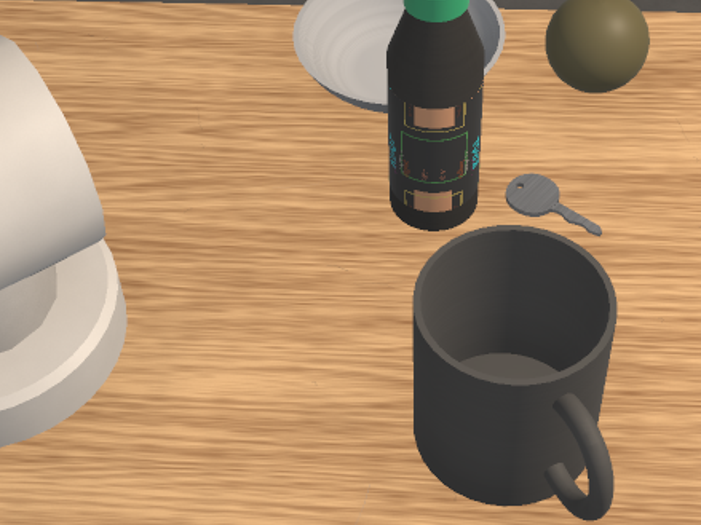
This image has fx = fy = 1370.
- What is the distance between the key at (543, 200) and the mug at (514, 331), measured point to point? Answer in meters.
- around 0.103m
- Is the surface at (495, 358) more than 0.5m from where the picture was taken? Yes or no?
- yes
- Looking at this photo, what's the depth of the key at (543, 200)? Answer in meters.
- around 0.715m
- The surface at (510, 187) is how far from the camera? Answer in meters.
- around 0.721m
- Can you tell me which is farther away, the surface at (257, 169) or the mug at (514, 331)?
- the surface at (257, 169)
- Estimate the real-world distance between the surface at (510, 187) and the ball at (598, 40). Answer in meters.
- around 0.092m
